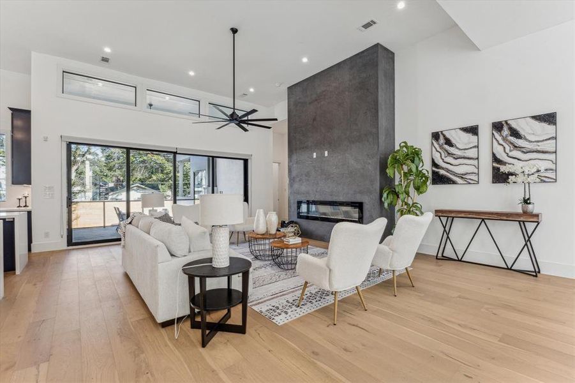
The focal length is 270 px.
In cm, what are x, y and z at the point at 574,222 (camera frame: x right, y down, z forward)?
(381, 41, 352)

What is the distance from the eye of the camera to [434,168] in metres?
4.84

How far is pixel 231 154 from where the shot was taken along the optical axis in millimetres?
7633

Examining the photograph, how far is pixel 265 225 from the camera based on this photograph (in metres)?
4.40

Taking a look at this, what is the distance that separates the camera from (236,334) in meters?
2.21

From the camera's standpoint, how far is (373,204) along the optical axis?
5062 millimetres

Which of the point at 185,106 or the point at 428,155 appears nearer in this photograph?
the point at 428,155

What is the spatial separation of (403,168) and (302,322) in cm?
351

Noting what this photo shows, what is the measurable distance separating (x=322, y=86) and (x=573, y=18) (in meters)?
3.96

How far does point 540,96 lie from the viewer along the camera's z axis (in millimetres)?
3766

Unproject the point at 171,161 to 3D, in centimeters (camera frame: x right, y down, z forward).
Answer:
(-295, -75, 675)

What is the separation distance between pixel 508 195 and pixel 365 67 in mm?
3278

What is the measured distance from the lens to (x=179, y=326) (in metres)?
2.34

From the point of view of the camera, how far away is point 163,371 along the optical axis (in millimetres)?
1749

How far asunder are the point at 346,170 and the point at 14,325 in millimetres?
5156

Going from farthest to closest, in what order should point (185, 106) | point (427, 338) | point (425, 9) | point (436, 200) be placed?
point (185, 106), point (436, 200), point (425, 9), point (427, 338)

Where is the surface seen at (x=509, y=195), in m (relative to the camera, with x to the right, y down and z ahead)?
(3.35, 0.06, 4.01)

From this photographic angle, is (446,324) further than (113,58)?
No

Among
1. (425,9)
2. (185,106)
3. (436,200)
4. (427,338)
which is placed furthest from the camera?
(185,106)

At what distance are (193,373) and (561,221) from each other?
15.8 feet

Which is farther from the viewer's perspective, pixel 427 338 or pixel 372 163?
pixel 372 163

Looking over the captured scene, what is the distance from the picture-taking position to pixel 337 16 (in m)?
4.18

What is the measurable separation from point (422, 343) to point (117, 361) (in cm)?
226
